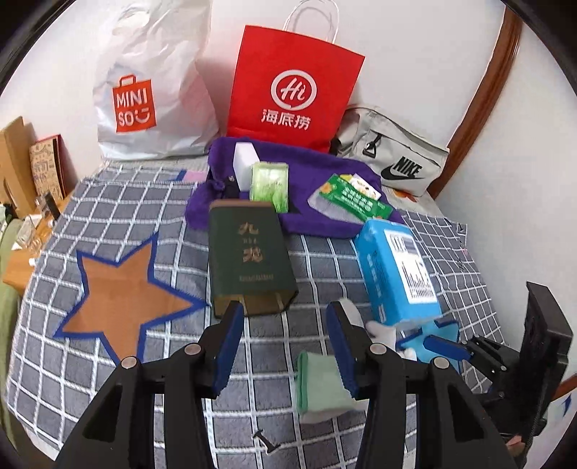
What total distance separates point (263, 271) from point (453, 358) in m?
0.227

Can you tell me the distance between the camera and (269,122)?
38.5 cm

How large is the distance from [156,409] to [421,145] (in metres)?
0.697

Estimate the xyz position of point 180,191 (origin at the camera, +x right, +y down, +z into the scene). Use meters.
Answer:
(-0.165, -0.093, 0.314)

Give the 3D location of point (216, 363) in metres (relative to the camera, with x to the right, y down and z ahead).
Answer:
(-0.026, 0.042, 0.073)

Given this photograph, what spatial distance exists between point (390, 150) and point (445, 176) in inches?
15.34

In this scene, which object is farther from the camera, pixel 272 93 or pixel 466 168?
pixel 466 168

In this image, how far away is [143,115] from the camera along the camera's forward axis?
0.250 metres

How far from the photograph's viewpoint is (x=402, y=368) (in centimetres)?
6.3

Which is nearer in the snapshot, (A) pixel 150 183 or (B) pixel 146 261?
(B) pixel 146 261

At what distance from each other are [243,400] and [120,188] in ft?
1.172

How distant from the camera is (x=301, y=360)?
0.699 ft

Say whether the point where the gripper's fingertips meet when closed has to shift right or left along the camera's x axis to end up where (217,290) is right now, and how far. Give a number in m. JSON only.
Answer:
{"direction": "left", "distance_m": 0.057}

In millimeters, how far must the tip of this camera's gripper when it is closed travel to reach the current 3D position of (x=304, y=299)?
137

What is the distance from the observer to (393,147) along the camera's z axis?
0.430 m

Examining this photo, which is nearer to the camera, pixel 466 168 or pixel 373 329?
pixel 373 329

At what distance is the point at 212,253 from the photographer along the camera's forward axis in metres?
0.203

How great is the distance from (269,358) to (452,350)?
0.198 metres

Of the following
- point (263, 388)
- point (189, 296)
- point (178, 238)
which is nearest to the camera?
point (263, 388)

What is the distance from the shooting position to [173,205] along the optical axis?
0.965 feet

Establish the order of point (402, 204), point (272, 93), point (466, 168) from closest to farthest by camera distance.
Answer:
point (272, 93) → point (402, 204) → point (466, 168)

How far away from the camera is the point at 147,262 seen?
0.230 m

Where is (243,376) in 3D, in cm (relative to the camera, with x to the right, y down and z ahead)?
(-4.1, 12.2, 19.0)

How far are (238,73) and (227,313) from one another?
401 millimetres

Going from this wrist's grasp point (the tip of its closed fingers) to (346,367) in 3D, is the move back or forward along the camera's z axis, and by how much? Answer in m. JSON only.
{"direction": "back", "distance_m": 0.054}

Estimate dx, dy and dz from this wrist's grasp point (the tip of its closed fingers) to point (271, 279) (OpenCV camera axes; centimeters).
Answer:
(-1.2, -0.9, 6.6)

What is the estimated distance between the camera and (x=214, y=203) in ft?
0.782
